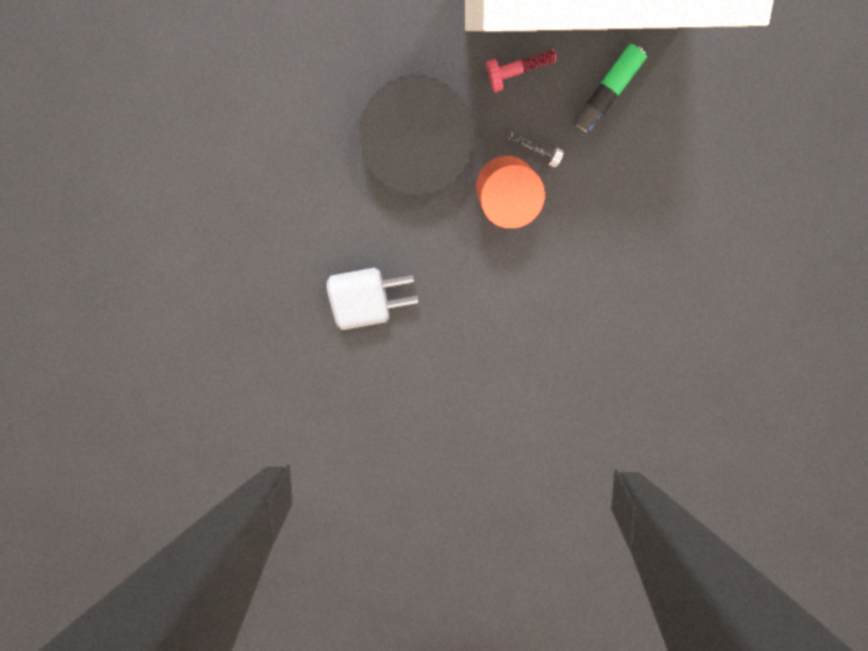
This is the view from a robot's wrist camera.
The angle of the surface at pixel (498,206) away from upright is 90°.
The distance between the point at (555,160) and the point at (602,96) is 3.7 cm.
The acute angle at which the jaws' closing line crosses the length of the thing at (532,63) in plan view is 17°.
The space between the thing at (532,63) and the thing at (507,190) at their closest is 3.3 cm.
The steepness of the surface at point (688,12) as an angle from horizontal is 0°.
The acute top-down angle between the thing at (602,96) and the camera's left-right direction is 56°.
